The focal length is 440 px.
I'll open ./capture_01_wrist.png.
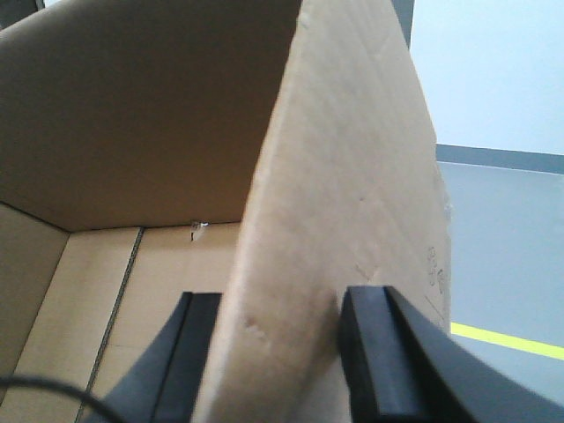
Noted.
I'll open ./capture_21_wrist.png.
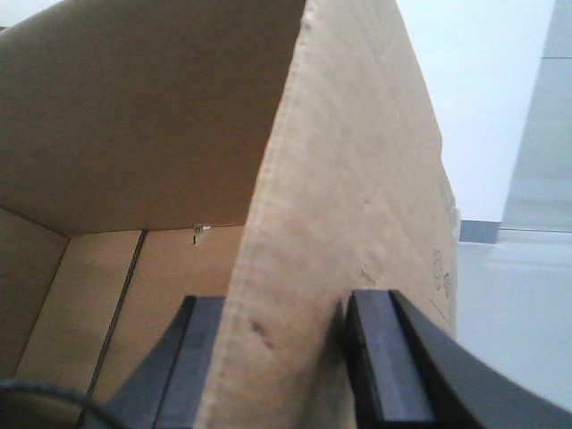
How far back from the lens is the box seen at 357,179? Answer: 4.8 inches.
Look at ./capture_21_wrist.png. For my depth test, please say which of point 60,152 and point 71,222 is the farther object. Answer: Point 71,222.
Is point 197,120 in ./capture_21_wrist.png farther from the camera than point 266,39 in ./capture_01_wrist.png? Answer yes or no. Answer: Yes.
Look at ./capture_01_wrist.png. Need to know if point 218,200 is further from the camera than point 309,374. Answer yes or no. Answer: Yes.
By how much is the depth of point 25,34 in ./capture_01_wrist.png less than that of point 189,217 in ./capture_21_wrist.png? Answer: 6.4 inches.
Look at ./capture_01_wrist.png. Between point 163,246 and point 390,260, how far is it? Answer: 11.5 inches.
